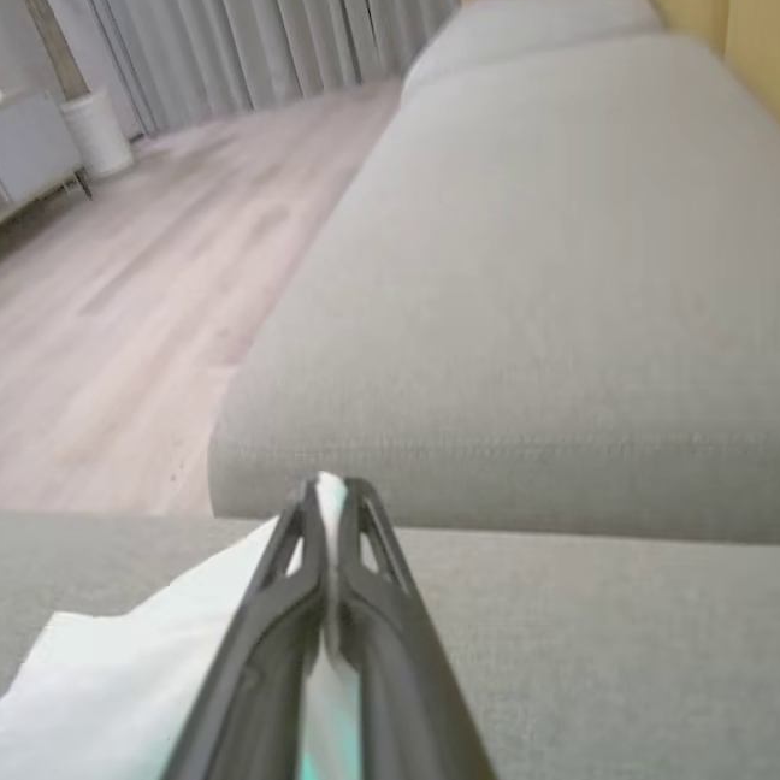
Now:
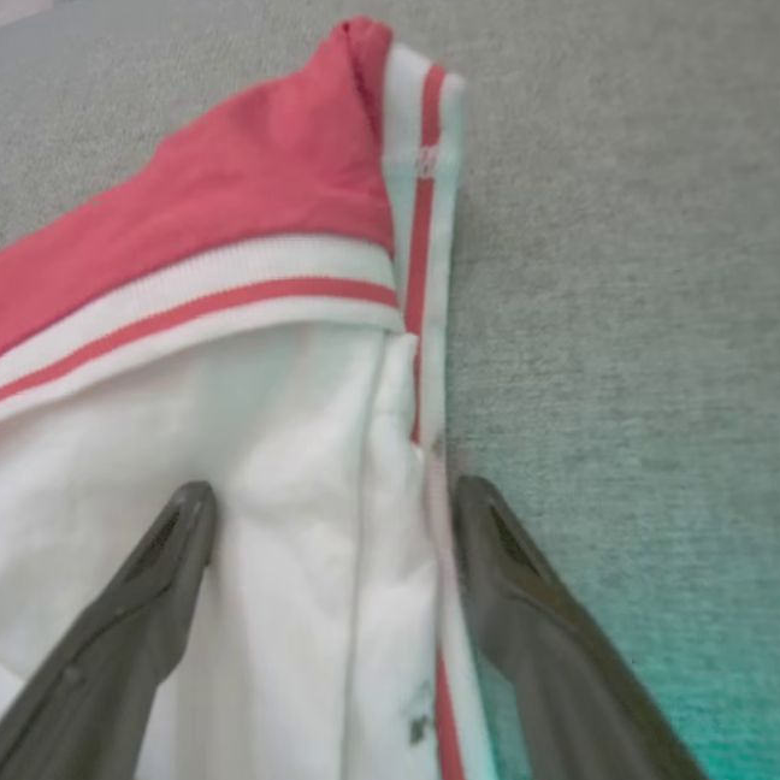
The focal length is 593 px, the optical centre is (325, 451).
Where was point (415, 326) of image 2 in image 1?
out of view
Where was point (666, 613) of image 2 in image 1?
out of view
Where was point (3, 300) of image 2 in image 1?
out of view
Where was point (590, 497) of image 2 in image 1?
out of view
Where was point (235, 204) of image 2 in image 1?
out of view
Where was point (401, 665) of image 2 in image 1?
out of view
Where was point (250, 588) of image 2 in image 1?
out of view
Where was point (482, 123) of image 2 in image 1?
out of view
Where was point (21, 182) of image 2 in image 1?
out of view
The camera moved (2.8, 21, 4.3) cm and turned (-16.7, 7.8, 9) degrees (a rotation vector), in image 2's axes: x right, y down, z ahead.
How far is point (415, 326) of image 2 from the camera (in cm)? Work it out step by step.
Match in image 1: out of view, so can't triangulate
Estimated depth ≈ 10.7 cm
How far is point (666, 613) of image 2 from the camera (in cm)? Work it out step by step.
Match in image 1: out of view, so can't triangulate
Estimated depth ≈ 8.2 cm
